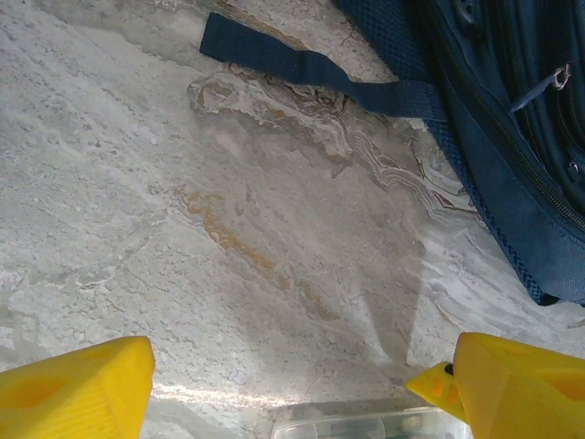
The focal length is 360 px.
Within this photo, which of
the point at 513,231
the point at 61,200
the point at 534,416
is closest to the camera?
the point at 534,416

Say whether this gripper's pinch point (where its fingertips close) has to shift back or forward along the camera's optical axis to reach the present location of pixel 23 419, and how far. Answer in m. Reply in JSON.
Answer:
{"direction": "back", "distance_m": 0.036}

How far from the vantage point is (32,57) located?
0.581ft

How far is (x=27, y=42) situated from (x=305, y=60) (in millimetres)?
144

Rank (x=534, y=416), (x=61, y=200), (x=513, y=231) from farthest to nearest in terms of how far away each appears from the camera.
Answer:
1. (x=513, y=231)
2. (x=61, y=200)
3. (x=534, y=416)

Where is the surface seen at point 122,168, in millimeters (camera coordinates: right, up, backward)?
(-92, 27, -189)

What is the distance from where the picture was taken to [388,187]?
240 mm

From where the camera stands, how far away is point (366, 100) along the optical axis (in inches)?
8.93

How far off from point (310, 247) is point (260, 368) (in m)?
0.08

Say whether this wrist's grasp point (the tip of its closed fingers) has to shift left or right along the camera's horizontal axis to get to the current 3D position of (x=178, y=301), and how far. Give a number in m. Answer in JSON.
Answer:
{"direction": "left", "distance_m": 0.066}

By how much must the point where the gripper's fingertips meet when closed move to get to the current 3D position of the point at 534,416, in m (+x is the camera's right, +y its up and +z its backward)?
(0.041, 0.000, 0.030)

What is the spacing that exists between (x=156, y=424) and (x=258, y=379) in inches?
2.30

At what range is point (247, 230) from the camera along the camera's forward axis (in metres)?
0.21

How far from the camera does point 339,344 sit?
22.7 cm

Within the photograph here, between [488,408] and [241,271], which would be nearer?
[488,408]

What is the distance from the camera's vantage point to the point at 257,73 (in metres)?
0.21

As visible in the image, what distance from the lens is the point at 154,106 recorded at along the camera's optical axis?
0.20m

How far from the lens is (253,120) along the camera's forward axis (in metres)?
0.21

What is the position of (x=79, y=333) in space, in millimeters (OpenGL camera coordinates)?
(-111, -58, -181)

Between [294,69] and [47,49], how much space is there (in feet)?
0.42

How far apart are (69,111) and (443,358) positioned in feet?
0.91

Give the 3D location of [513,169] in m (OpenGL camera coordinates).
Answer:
(0.131, 0.031, -0.216)

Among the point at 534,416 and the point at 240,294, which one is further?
the point at 240,294

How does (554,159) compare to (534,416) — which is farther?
(554,159)

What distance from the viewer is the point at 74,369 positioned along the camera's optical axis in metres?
0.07

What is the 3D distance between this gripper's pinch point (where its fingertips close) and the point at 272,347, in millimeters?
128

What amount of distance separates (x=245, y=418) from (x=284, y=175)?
144mm
